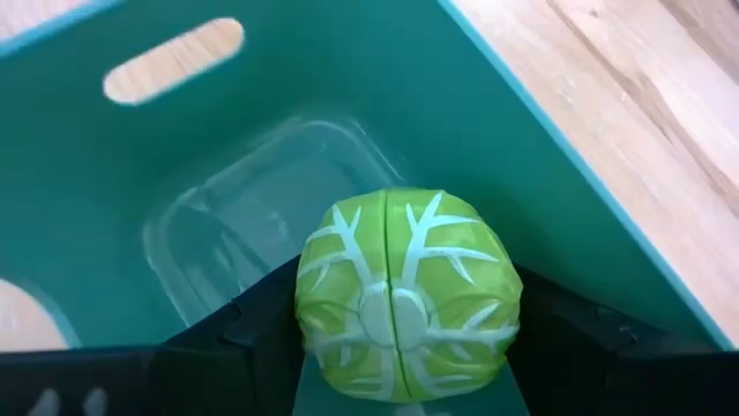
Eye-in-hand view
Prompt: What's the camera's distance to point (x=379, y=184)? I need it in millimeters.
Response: roughly 128 mm

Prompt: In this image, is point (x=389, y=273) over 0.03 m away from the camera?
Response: yes

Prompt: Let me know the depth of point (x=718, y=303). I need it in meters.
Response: roughly 0.137 m

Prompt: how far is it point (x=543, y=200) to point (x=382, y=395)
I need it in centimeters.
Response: roughly 5.5 cm

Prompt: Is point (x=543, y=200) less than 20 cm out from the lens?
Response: yes

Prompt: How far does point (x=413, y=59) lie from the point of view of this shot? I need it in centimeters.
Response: roughly 9.3 cm

